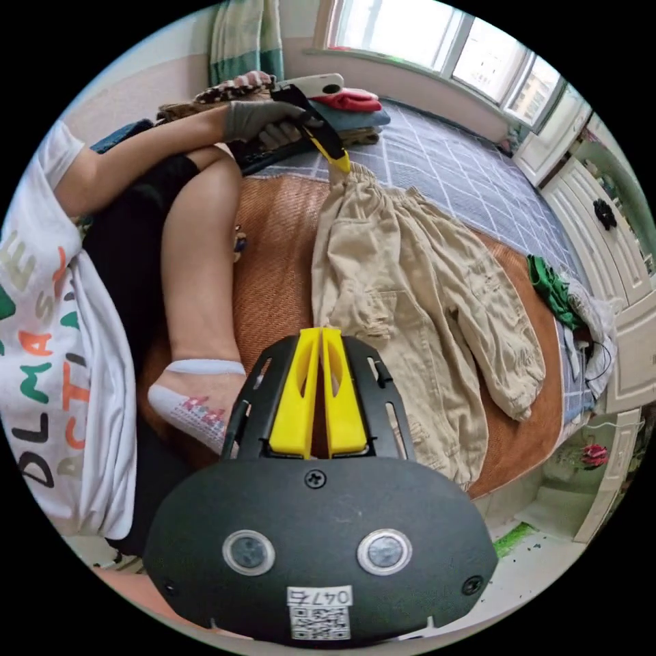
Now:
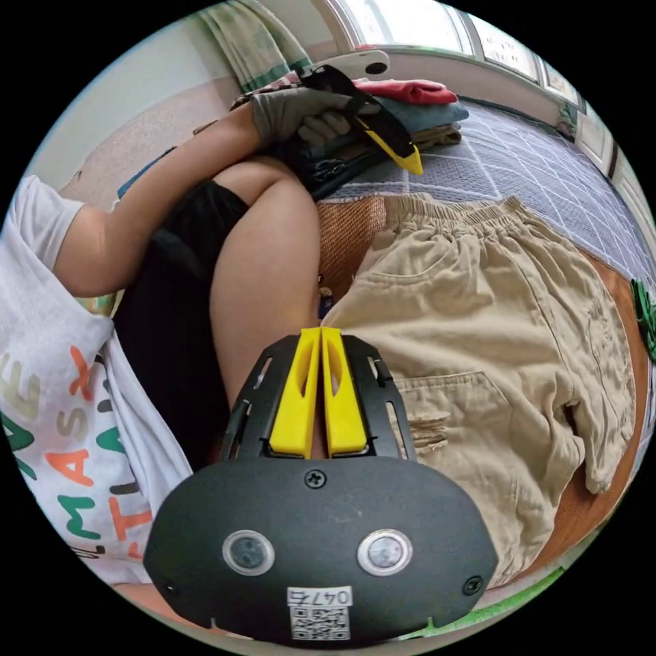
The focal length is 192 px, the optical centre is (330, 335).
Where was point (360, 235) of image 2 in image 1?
[271, 201]
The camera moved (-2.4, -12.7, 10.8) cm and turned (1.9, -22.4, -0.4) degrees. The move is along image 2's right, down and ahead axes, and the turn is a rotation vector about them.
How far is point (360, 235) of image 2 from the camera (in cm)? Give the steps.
In image 1: (271, 201)
Lens distortion: too large to triangulate
Estimated depth ≈ 23.7 cm
